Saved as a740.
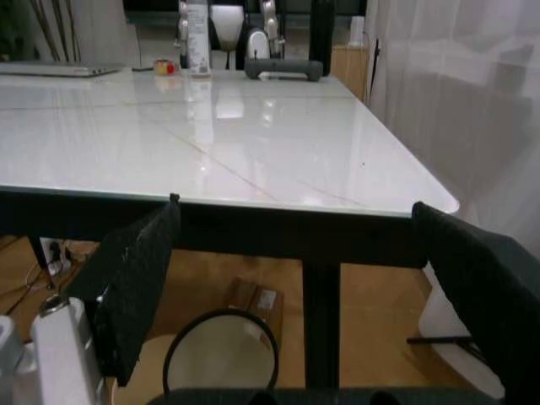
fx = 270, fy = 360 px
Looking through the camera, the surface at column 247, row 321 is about 63.1 centimetres away.
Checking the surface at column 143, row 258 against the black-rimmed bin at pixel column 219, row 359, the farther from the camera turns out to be the black-rimmed bin at pixel column 219, row 359.
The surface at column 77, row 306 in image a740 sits 6.4 centimetres from the camera.
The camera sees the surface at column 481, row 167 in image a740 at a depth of 97.2 centimetres.
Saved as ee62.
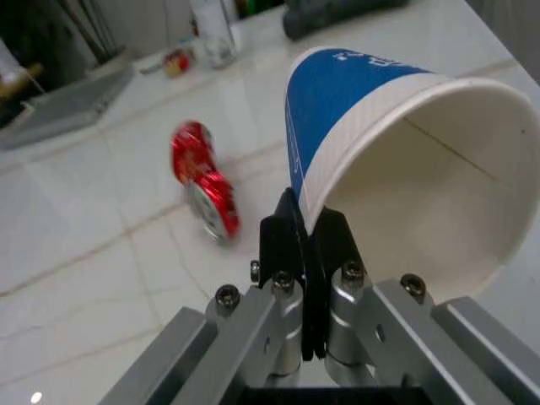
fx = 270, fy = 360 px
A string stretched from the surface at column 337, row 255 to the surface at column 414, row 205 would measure 8.9 centimetres.
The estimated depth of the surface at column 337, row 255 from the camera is 9.7 centimetres.
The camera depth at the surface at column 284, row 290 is 8.5 centimetres.
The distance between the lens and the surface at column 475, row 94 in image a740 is 101.9 centimetres.
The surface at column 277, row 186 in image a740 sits 23.7 centimetres from the camera.
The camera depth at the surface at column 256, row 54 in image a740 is 106.1 centimetres.
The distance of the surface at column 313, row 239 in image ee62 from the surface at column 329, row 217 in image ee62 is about 1.4 centimetres.
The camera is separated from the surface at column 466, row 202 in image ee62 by 13.9 centimetres.
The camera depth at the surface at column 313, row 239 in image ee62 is 10.6 centimetres.
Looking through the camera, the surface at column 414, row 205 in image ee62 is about 16.0 centimetres away.
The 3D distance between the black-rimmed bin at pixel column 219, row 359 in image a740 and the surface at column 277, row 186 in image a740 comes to 53.2 centimetres.
